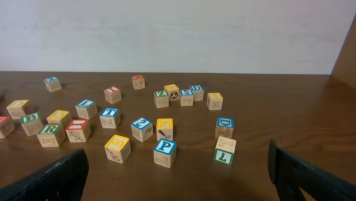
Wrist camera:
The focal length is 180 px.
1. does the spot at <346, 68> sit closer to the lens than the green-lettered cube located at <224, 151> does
No
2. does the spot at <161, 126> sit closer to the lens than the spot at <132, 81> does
Yes
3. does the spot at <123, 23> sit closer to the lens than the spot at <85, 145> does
No
